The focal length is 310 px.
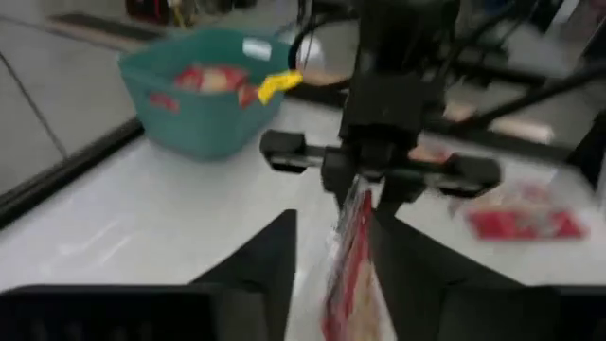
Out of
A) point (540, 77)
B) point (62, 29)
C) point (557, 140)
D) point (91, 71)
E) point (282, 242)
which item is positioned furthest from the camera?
point (62, 29)

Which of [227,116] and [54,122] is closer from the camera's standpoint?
[227,116]

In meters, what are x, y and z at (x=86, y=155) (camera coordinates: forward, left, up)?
(0.409, 0.295, 0.024)

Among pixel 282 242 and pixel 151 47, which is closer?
pixel 282 242

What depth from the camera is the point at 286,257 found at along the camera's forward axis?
0.08 meters

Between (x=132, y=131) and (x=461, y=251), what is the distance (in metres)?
0.49

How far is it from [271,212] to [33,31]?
3875mm

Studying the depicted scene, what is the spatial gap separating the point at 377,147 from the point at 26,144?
7.297 feet

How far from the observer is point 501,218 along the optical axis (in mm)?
410

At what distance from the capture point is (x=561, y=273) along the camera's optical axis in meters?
0.36

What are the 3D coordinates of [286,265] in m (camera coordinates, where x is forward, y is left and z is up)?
(0.081, 0.005, -0.024)

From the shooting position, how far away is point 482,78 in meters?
0.81

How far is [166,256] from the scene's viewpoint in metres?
0.33

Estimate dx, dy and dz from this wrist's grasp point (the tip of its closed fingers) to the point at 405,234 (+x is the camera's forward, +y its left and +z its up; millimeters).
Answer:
(-27, -17, 3)

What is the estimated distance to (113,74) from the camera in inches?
96.95

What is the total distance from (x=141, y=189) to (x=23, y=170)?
1724 mm

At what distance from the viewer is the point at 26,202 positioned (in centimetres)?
34.6

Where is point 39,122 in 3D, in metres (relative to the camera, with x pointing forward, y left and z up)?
(1.886, 1.656, 0.316)

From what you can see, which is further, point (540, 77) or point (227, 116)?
point (540, 77)

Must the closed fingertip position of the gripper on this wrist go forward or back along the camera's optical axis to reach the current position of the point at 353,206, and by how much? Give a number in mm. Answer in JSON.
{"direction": "forward", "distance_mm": 112}

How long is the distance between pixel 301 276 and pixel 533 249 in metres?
0.30

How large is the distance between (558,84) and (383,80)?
0.45 meters

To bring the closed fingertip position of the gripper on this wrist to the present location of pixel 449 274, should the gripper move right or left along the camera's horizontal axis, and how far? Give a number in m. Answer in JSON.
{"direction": "right", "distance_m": 0.019}

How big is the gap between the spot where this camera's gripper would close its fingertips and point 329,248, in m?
0.26

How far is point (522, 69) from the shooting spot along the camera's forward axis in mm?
775

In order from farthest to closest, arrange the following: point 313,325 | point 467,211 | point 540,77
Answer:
point 540,77 > point 467,211 > point 313,325

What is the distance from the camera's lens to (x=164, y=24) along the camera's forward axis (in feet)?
11.29
